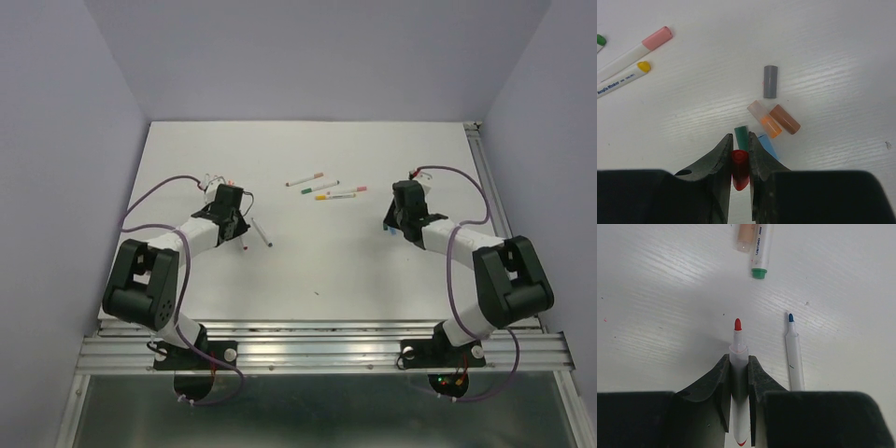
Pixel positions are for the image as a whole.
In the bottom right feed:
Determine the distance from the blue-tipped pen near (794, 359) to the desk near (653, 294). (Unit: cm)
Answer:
13.5 cm
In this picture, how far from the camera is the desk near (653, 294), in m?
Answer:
0.142 m
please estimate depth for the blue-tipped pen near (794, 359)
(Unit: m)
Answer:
0.174 m
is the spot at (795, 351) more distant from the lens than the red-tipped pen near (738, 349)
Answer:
Yep
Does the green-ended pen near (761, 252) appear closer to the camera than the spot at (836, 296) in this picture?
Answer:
Yep
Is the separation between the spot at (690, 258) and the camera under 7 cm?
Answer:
Nope
